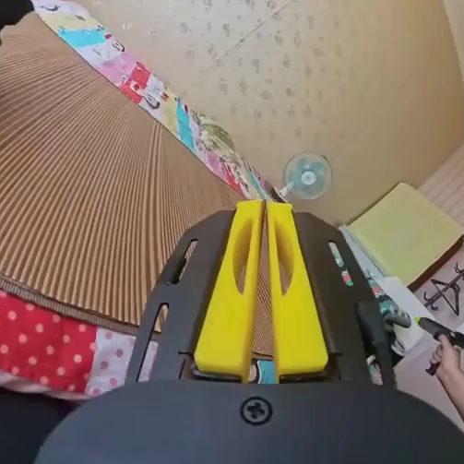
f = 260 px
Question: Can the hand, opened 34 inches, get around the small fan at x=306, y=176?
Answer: yes

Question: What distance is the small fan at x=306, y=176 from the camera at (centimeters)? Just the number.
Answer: 212.9

